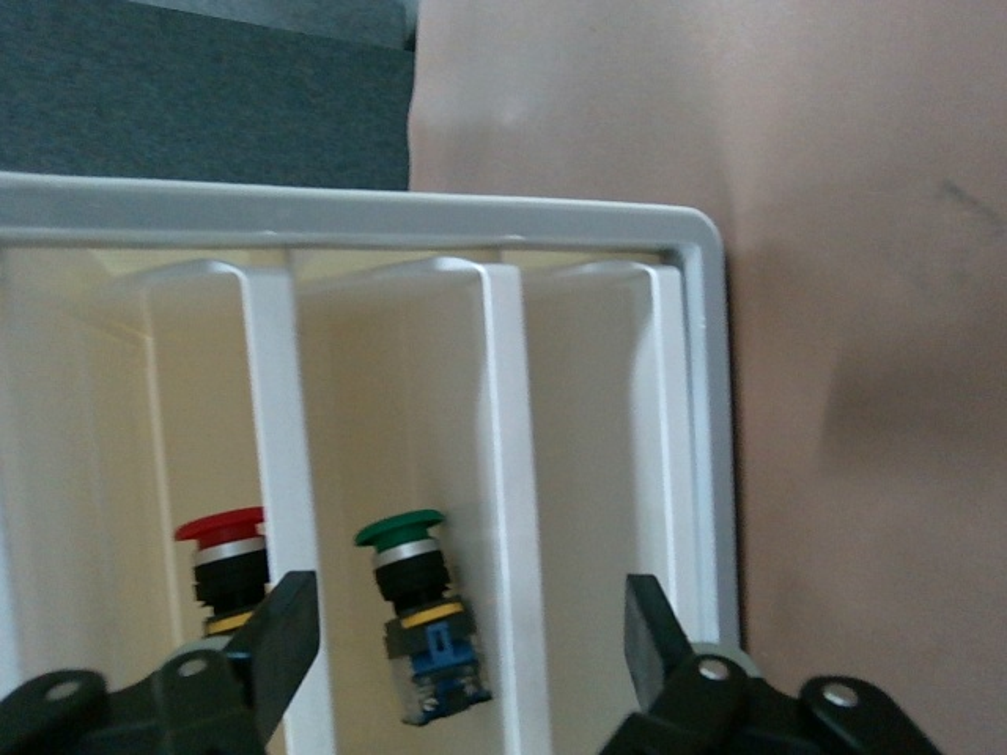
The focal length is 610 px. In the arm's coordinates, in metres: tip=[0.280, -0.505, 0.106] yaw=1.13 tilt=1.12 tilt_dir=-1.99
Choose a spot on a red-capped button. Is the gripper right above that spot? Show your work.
Red-capped button: at (232, 526)
Spot straight below the gripper: (770, 541)
Offset right in the image ~ -0.105 m
Offset up in the image ~ 0.001 m
Image right, in the arm's axes = (cos(yaw), sin(yaw)) = (cos(1.13), sin(1.13)) = (0.427, 0.904)
Image up, in the arm's axes = (-sin(yaw), cos(yaw)) = (-0.904, 0.427)
Move = offset right * image right + offset up * image up = -0.105 * (0.427, 0.904) + 0.001 * (-0.904, 0.427) = (-0.046, -0.094) m
New position = tip + move = (0.280, -0.505) + (-0.046, -0.094) = (0.234, -0.599) m
Length of the move = sqrt((-0.046)**2 + (-0.094)**2) = 0.105 m
Lined up (within 0.02 m)? 0.105 >= 0.02, so no
